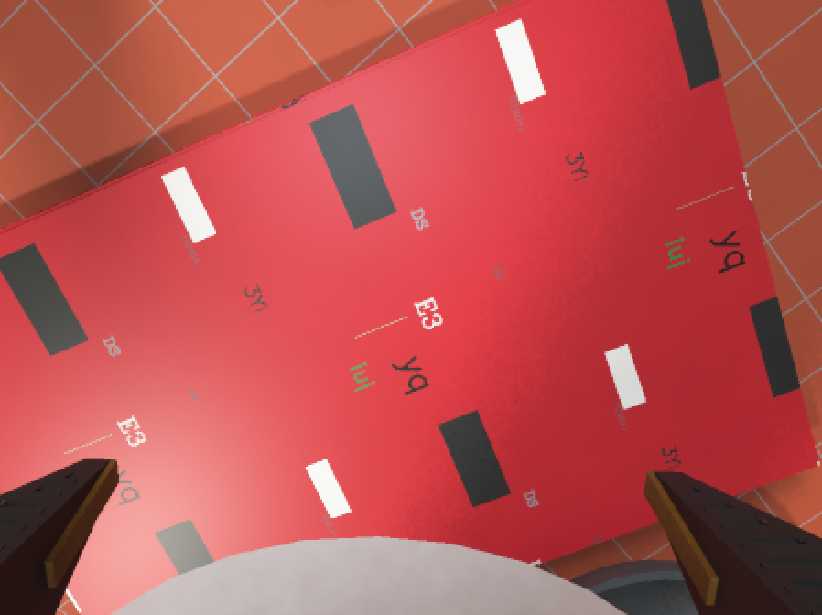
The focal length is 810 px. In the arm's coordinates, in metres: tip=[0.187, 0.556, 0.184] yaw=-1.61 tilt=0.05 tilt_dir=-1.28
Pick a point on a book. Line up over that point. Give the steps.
Book: pixel (396, 304)
Where the gripper would land: (366, 300)
Offset right in the picture ≈ 0.008 m
Offset up in the picture ≈ -0.002 m
Picture right, in the arm's axes = (cos(yaw), sin(yaw)) = (cos(-1.61), sin(-1.61)) = (-0.039, -0.999)
Picture up, in the arm's axes = (-sin(yaw), cos(yaw)) = (0.999, -0.039)
Move = offset right × picture right + offset up × picture up = 0.008 × (-0.039, -0.999) + (-0.002) × (0.999, -0.039) = (-0.002, -0.008) m
New position = tip + move = (0.187, 0.556) + (-0.002, -0.008) = (0.185, 0.548) m
Distance to move = √((-0.002)² + (-0.008)²) = 0.008 m
Lined up to begin with (within 0.02 m)? 0.008 < 0.02, so yes
